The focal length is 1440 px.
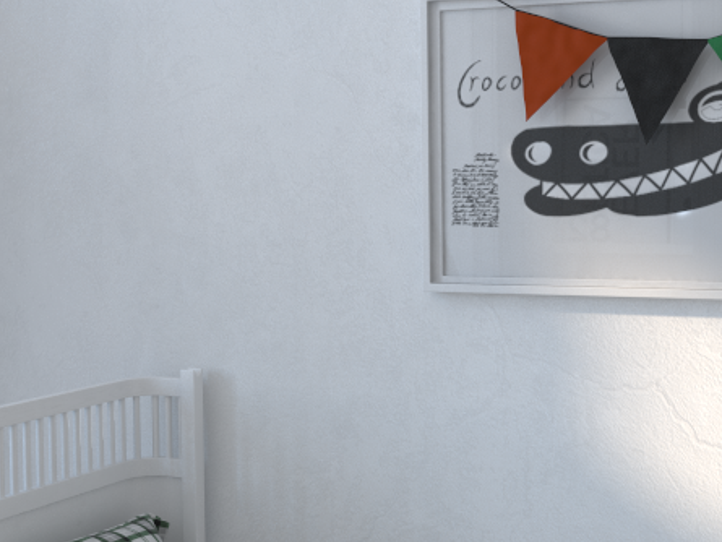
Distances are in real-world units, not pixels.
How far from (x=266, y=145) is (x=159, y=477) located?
63cm

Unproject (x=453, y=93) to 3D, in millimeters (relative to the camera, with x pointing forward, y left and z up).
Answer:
(2338, -151, 290)

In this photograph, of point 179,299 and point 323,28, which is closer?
point 323,28

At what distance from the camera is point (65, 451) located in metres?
2.47

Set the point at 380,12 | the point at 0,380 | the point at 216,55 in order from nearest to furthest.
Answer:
the point at 380,12 < the point at 216,55 < the point at 0,380

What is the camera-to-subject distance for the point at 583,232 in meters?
2.25

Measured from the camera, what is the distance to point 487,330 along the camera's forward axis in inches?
93.1

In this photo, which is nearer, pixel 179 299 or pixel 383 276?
pixel 383 276

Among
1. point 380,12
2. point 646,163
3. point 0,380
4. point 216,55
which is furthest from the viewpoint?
point 0,380

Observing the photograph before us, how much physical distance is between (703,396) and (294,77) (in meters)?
0.89

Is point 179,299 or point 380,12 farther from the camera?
point 179,299

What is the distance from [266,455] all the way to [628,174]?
84cm

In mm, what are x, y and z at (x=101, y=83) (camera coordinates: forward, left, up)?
(2696, 477, 347)

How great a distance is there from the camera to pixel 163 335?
267cm

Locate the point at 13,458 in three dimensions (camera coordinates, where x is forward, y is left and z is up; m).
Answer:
(2.36, 0.55, -0.30)

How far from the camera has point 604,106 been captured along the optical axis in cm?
222

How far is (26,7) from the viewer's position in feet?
9.07

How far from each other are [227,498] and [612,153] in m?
0.95

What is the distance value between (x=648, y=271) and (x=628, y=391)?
0.20m

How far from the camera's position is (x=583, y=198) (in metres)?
2.25

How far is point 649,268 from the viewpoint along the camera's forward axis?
2201mm

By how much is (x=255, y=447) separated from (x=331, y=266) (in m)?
0.36

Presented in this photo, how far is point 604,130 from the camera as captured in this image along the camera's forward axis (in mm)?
2221
